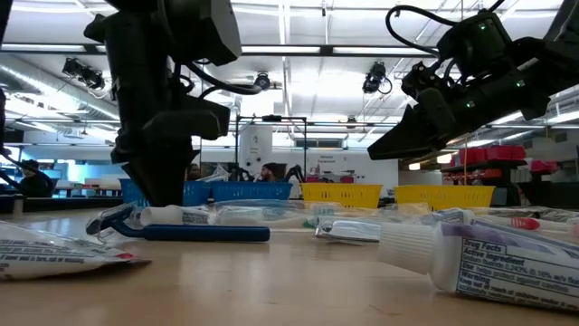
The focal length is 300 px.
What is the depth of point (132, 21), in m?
0.278
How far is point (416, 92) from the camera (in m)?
0.333
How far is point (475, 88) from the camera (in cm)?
37.6
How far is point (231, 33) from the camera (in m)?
0.285
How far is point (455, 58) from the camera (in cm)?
39.9
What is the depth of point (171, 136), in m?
0.226
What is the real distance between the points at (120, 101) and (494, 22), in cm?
46.2
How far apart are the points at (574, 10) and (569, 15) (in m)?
0.008
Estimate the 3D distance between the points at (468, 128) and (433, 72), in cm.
8.5
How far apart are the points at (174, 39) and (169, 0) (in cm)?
5.2
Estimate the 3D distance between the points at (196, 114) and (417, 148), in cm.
26.9
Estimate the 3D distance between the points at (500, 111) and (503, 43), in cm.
8.6
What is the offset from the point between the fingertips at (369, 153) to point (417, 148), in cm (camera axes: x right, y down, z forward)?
4.3, -0.5, -6.2
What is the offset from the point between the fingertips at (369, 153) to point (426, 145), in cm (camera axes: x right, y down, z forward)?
4.8, -0.7, -7.5
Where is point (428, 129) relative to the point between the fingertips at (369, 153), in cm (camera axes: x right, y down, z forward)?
5.0, -2.6, -7.5
